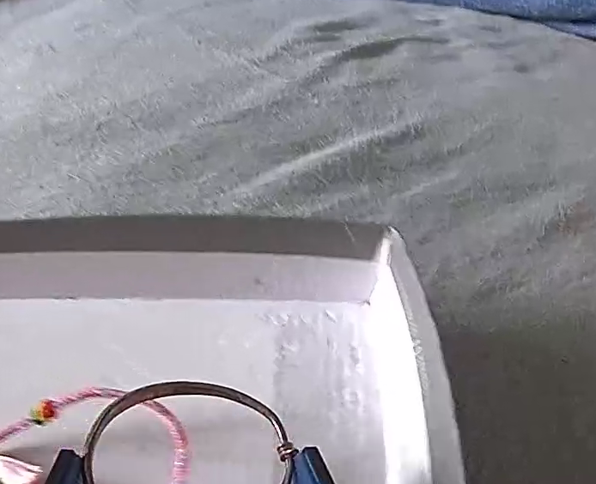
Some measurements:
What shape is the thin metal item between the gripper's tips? Curved, like a ring or arch
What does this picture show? A gripper's dark tips are at the bottom of the view, by a thin metal band and a pink cord with a small colourful bead, with a white open box or tray on a wrinkled greyish cloth.
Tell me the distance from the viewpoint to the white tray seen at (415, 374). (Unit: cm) 13.7cm.
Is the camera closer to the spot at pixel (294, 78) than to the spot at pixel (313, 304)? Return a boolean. False
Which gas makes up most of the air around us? Nitrogen
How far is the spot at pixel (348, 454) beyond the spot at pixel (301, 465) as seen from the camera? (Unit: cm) 3.5cm.
